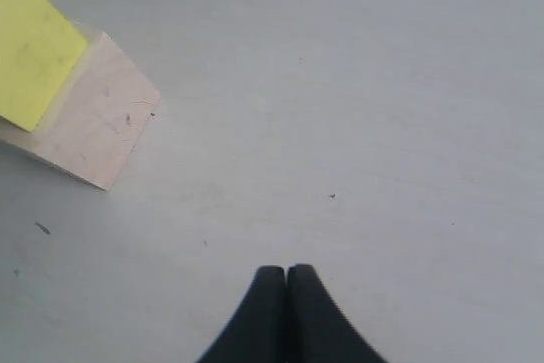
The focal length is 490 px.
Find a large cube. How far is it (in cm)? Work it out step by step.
Pixel: (97, 130)
Edge pixels: (34, 156), (95, 28)
Apparent size = √((95 - 34)² + (156 - 28)²) = 142 px
True size ≈ 8.0 cm
Depth = focal length × true size / apparent size = 490 × 8.0 / 142 = 27.6 cm
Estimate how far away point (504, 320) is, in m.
0.270
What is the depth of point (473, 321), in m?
0.272
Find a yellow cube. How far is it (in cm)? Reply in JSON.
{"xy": [16, 45], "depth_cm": 23.9}
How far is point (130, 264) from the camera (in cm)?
31.8
